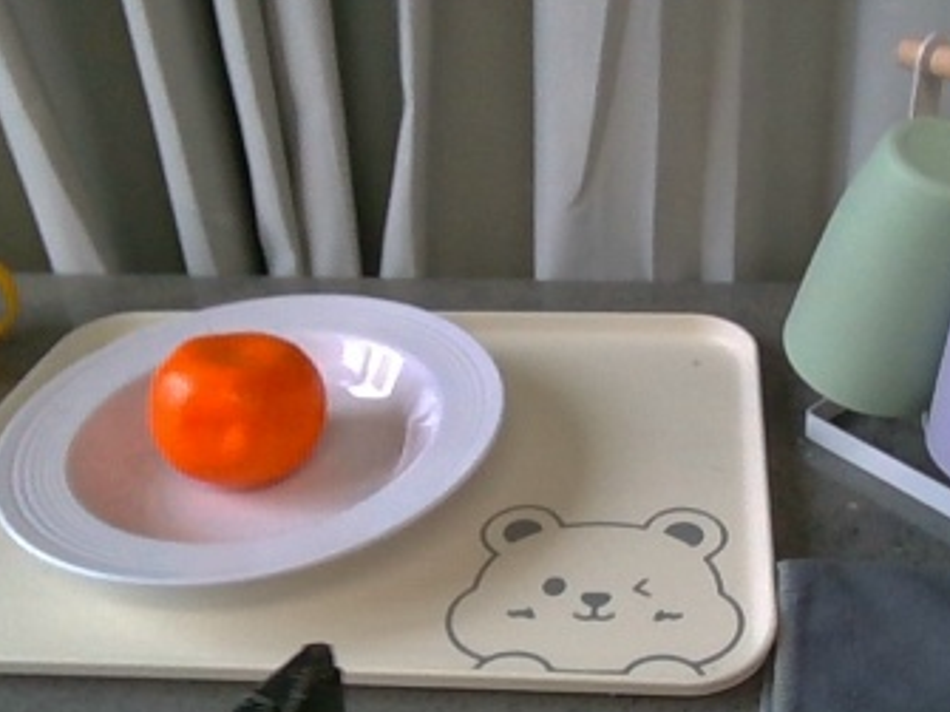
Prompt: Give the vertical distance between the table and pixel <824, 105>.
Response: about 10 centimeters

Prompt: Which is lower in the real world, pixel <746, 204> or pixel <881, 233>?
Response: pixel <746, 204>

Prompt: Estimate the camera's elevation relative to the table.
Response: about 31 centimeters

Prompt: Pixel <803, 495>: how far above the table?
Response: about 0 centimeters

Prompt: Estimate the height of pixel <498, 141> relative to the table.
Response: about 8 centimeters

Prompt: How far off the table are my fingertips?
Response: about 23 centimeters

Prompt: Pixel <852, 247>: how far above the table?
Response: about 12 centimeters

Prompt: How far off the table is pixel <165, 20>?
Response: about 16 centimeters

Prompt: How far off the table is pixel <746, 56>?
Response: about 14 centimeters

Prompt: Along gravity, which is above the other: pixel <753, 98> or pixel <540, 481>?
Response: pixel <753, 98>

